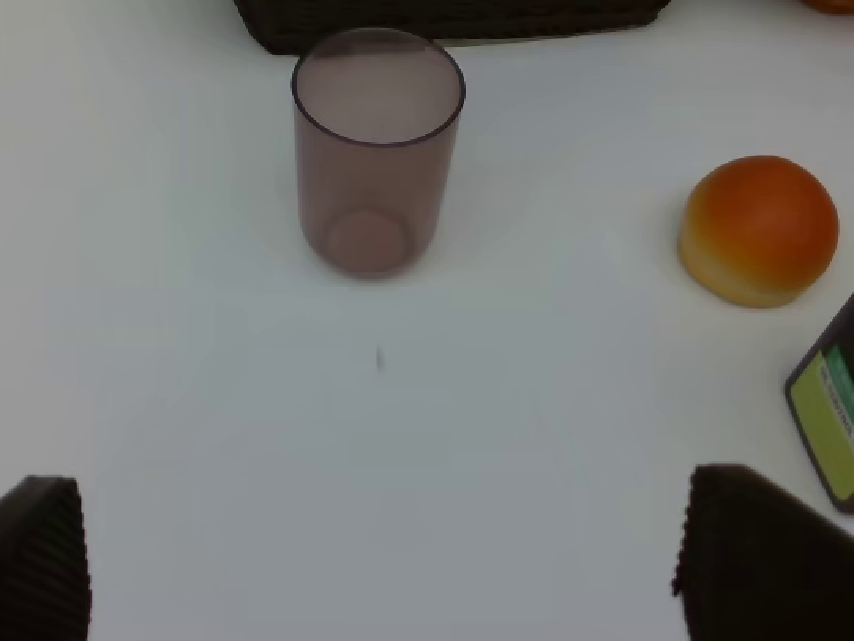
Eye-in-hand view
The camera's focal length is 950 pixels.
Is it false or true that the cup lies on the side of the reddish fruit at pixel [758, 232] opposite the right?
true
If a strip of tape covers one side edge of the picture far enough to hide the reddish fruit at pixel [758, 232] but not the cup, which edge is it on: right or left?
right
